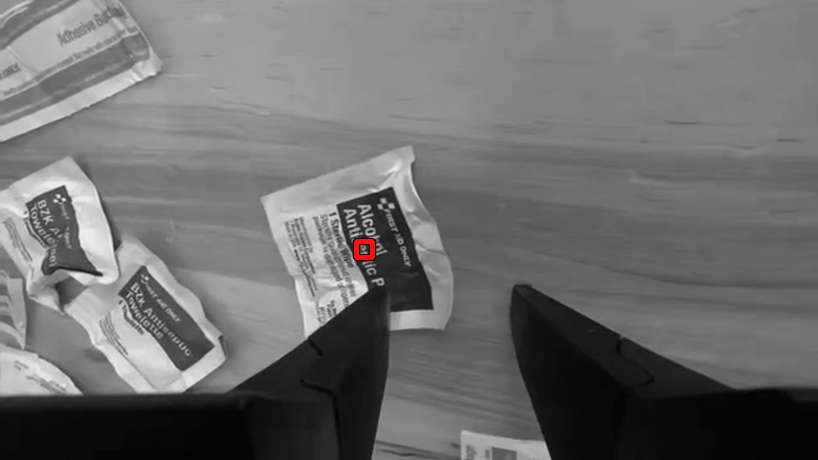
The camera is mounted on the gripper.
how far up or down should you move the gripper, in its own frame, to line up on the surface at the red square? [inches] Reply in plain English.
Target offset 0.5 inches up.
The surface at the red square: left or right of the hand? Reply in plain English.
It's left for the surface at the red square.
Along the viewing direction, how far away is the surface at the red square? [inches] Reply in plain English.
I'd estimate 4.4 inches.
